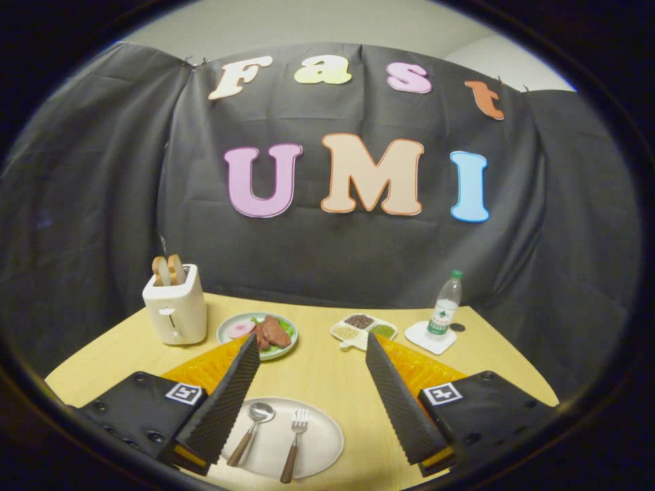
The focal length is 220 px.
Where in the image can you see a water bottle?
(445, 305)

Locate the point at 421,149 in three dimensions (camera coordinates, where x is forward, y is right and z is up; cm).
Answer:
(68.2, 33.9, 39.5)

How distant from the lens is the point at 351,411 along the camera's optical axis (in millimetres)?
301

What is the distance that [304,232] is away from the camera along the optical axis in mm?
783

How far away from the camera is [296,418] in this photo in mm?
272

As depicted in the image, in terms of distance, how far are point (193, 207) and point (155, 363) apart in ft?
2.24

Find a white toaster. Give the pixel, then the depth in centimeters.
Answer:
[175,310], 40.8 centimeters

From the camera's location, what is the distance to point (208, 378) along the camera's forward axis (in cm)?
7.4

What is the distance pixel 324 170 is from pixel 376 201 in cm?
21.4

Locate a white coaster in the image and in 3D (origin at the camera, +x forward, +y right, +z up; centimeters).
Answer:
(430, 337), at (52.5, 28.8, -29.0)

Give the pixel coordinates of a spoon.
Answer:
(252,429)

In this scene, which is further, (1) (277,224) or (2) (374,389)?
(1) (277,224)

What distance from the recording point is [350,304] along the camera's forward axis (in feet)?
2.73

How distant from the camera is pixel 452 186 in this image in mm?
699

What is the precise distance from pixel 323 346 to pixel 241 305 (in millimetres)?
351

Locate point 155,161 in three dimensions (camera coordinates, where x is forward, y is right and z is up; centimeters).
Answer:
(68.9, -74.0, 43.1)

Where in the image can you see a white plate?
(318,443)

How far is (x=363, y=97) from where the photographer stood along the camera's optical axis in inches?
25.53

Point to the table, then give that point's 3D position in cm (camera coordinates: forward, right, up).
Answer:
(316, 375), at (40.8, -2.2, -32.2)

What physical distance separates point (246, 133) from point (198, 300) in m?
0.69

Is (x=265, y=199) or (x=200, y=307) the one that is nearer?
(x=200, y=307)

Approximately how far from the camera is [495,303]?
685 mm

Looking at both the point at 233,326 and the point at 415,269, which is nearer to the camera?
the point at 233,326
